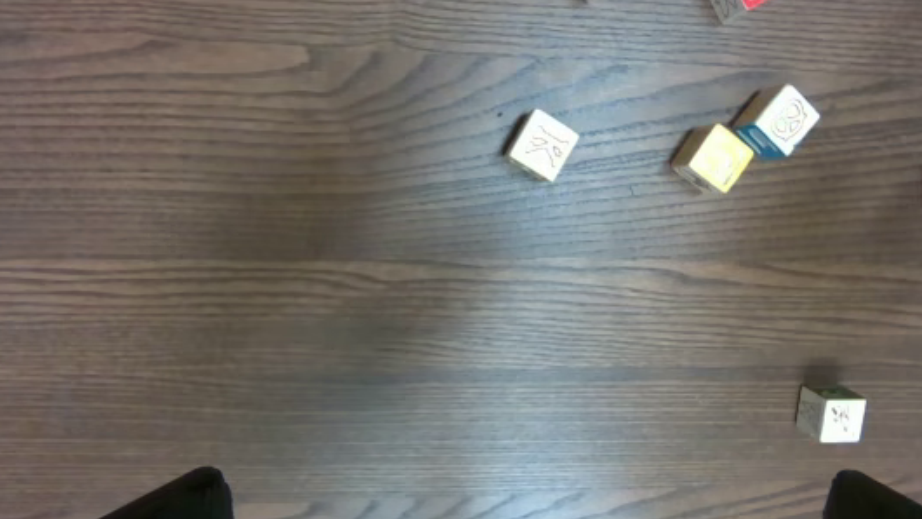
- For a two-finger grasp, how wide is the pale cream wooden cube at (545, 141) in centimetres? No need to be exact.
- About 3 cm across.
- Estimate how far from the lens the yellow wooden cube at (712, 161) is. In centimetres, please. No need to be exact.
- Roughly 33 cm from the viewpoint.
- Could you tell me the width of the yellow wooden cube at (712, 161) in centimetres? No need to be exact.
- Looks like 4 cm.
